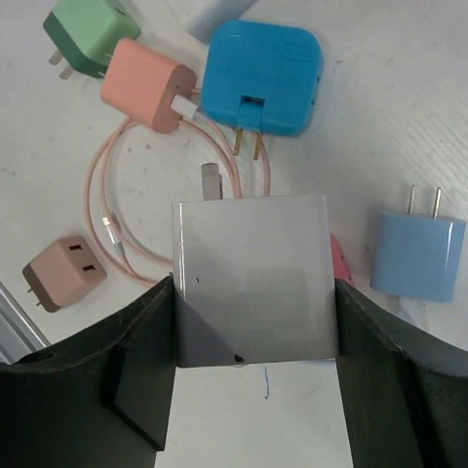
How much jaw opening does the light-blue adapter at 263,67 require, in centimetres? 6.5 cm.
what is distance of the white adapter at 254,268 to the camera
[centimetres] 12.4 cm.
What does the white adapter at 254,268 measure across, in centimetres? 5.1 cm.
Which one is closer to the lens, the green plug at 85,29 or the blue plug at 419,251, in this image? The blue plug.
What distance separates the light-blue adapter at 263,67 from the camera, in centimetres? 20.9 cm.
